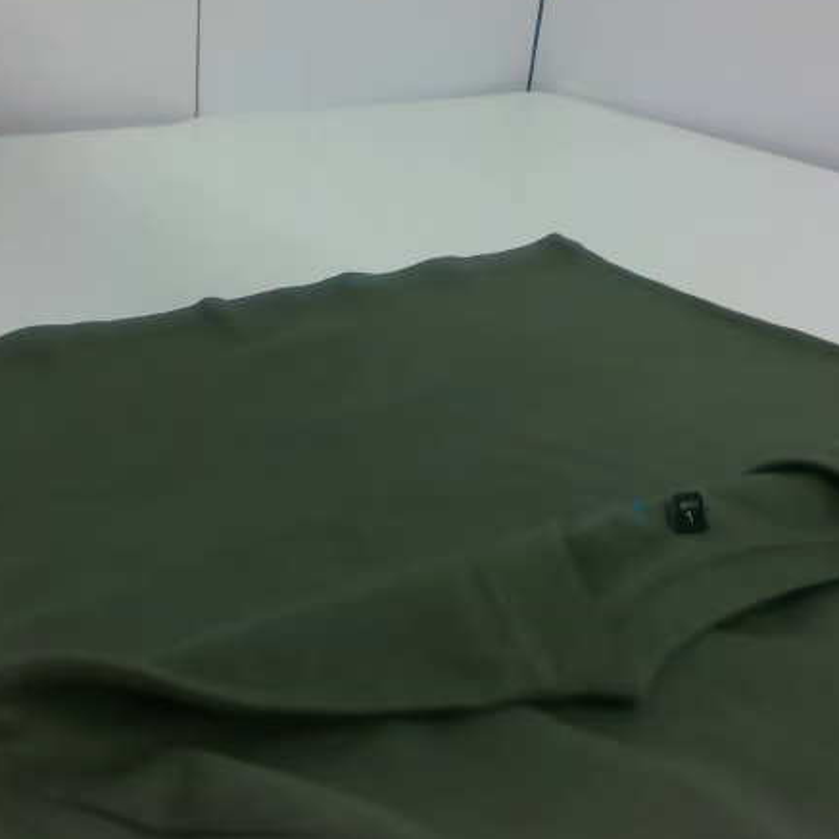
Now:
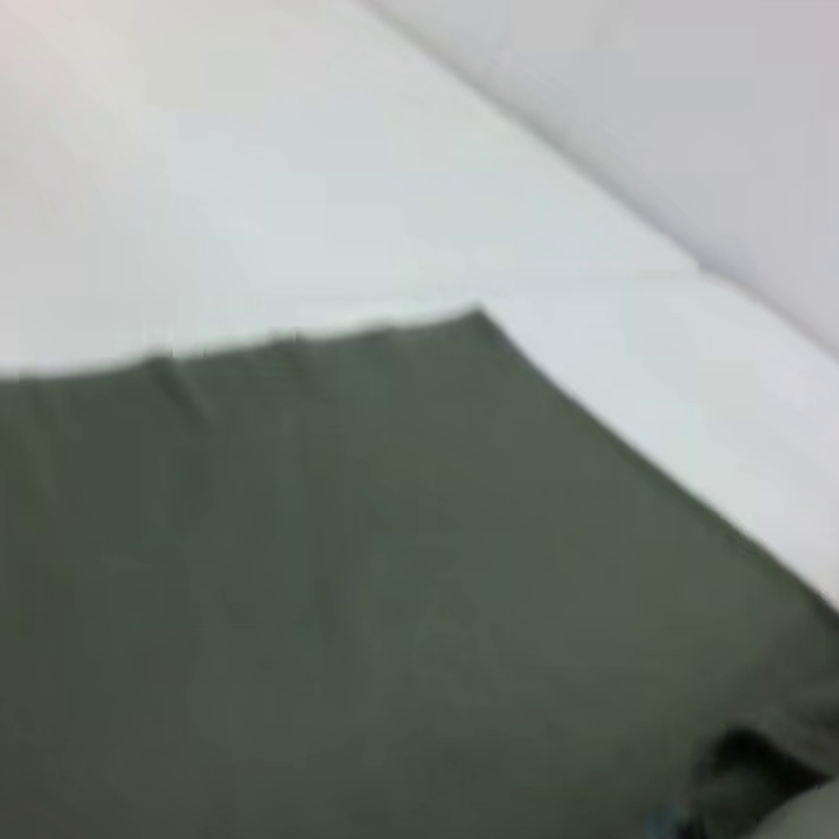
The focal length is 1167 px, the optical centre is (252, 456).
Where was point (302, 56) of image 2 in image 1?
[591, 170]
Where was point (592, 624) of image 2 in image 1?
out of view
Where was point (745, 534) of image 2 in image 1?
out of view
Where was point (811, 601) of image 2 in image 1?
out of view
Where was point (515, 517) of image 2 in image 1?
out of view
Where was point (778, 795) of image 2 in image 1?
out of view
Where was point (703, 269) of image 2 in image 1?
out of view
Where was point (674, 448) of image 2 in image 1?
out of view
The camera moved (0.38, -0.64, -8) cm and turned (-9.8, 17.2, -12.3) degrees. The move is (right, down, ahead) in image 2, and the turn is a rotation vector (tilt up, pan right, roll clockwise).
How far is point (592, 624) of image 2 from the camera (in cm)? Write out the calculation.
Same point in image 1: out of view, so can't triangulate
Estimated depth ≈ 46.1 cm
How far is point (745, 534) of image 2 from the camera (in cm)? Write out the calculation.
Same point in image 1: out of view, so can't triangulate
Estimated depth ≈ 57.2 cm
